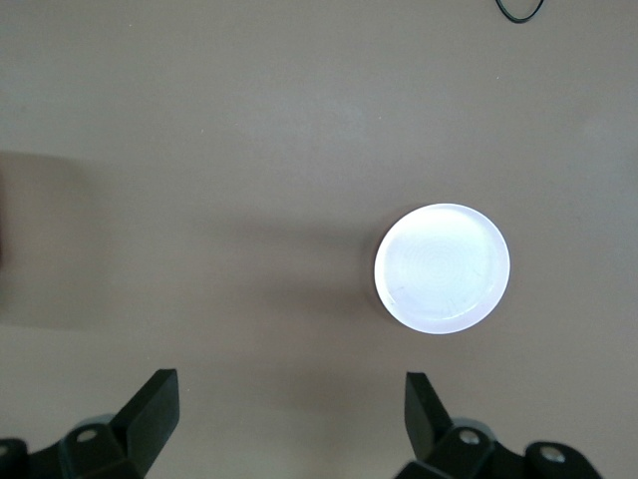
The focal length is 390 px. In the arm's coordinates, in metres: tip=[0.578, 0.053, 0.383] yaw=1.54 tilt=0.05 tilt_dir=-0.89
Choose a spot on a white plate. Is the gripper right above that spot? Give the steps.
White plate: at (442, 264)
Where the gripper would land: (322, 241)
Gap right in the picture ≈ 0.168 m
Gap up in the picture ≈ -0.033 m
Picture right, in the arm's axes = (cos(yaw), sin(yaw)) = (cos(1.54), sin(1.54)) = (0.031, 1.000)
Picture up, in the arm's axes = (-sin(yaw), cos(yaw)) = (-1.000, 0.031)
Move = gap right * picture right + gap up * picture up = 0.168 * (0.031, 1.000) + (-0.033) * (-1.000, 0.031) = (0.038, 0.167) m
Target = tip + move = (0.578, 0.053) + (0.038, 0.167) = (0.616, 0.220) m
Length of the move = sqrt(0.038^2 + 0.167^2) = 0.171 m
Lined up (within 0.02 m)? 0.171 >= 0.02, so no
